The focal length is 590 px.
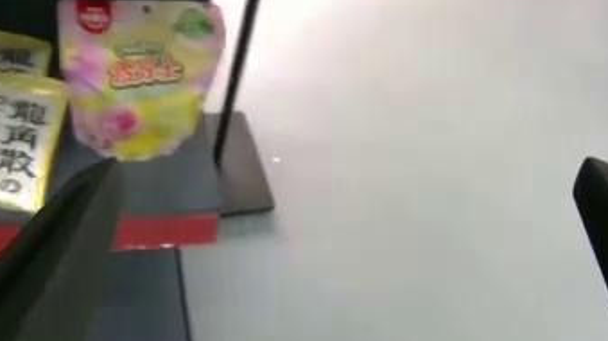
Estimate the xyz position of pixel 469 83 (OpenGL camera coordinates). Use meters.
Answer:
(0.536, 0.276, -1.924)

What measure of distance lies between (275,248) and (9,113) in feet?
2.365

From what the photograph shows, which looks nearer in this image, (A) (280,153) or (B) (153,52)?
(B) (153,52)

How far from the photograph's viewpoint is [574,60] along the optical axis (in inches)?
87.02

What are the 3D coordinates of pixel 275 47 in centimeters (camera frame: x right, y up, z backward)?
(-7.9, 35.0, -172.6)

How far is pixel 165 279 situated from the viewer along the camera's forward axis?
1.072 meters

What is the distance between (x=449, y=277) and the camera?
56.58 inches

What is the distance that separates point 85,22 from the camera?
0.603 meters

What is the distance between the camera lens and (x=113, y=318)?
1.005m

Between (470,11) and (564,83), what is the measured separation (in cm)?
41.6

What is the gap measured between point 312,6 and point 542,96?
0.833 metres

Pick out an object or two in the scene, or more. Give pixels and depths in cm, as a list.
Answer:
- pink bag [138,74]: 65.4 cm

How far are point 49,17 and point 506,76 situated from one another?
1.592 m

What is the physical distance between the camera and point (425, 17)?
2.056m

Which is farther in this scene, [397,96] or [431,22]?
[431,22]

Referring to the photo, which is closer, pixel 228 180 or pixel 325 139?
pixel 228 180

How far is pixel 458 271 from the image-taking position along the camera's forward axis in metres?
1.457

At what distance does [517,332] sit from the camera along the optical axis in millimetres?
1406
